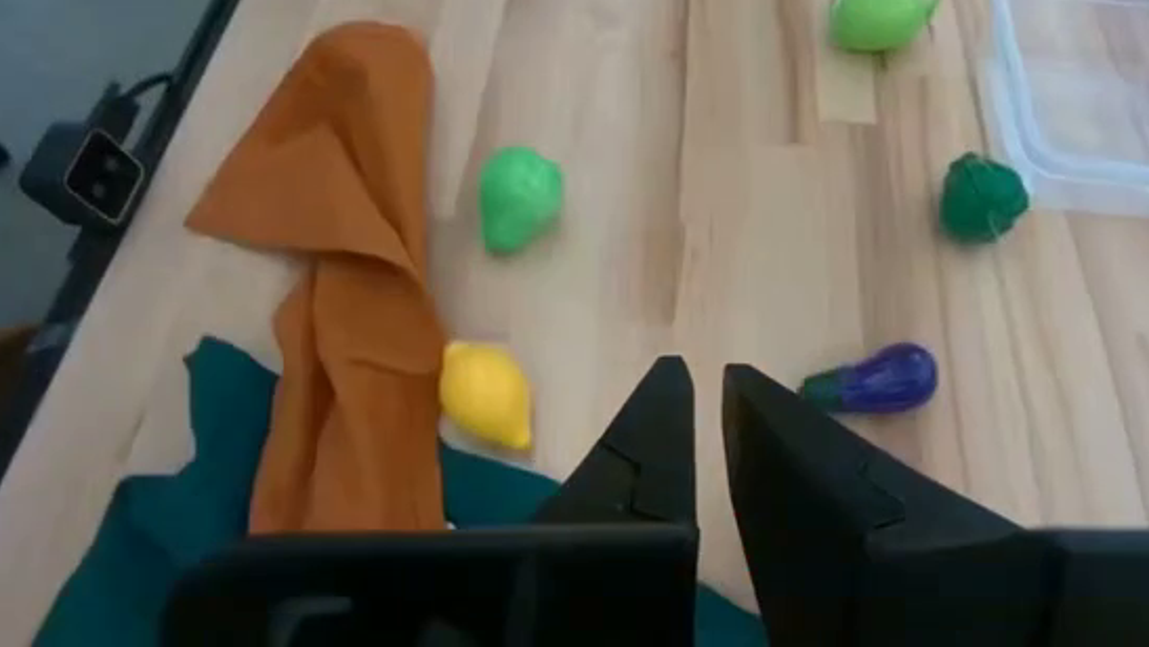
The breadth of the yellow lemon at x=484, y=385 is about 1.7 inches.
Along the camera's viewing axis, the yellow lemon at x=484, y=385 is 13.2 inches out.
